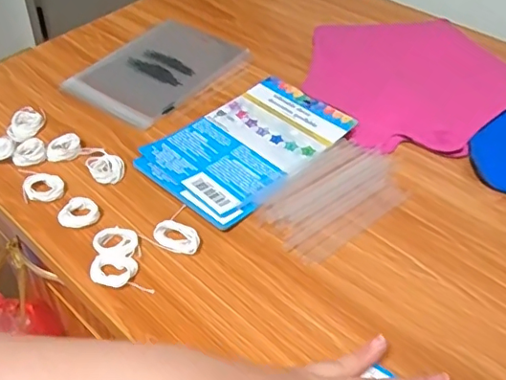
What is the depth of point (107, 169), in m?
0.477
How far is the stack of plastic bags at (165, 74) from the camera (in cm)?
60.3
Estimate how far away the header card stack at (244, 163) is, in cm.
50.2
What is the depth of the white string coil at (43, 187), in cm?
46.5
